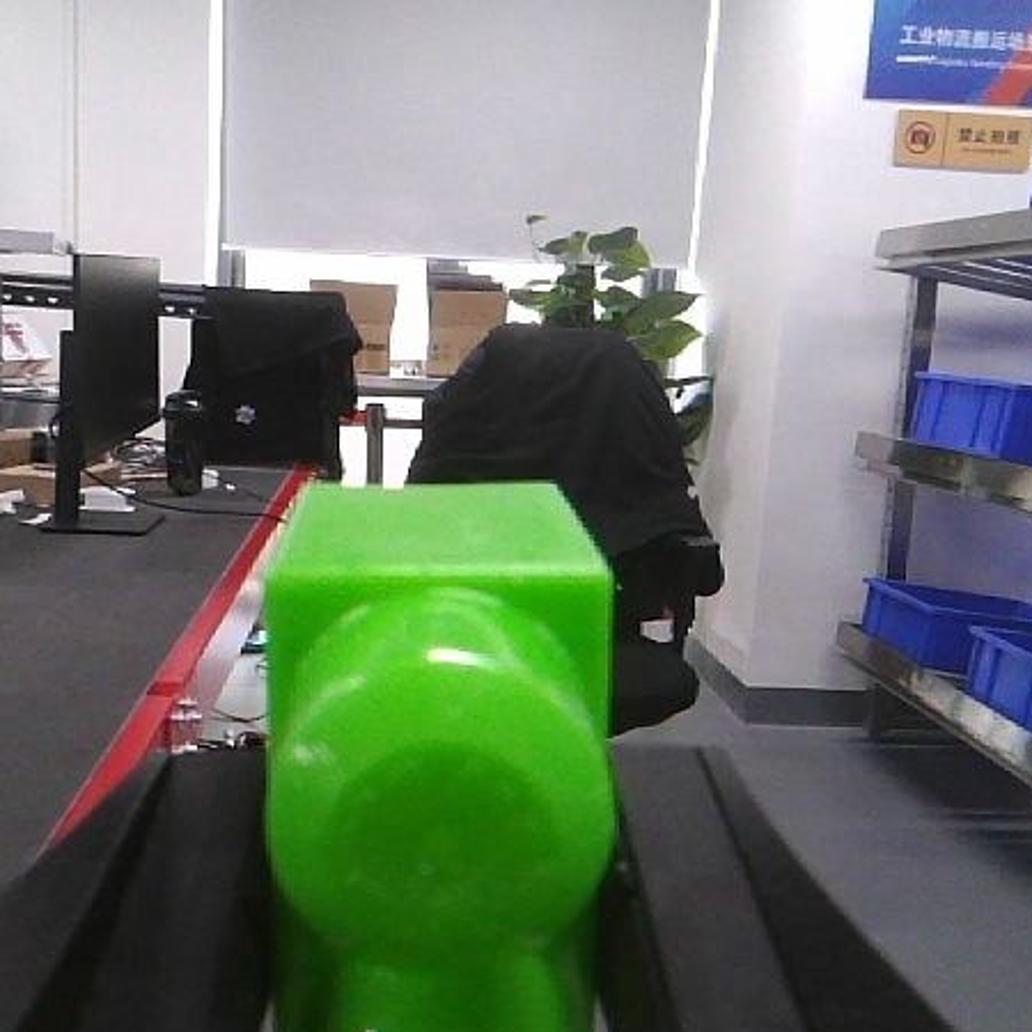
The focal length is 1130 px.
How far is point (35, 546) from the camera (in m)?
1.652
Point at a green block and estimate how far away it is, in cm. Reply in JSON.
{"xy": [436, 613], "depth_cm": 9.2}
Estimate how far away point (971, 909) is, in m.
2.177
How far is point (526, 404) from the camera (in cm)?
244.2
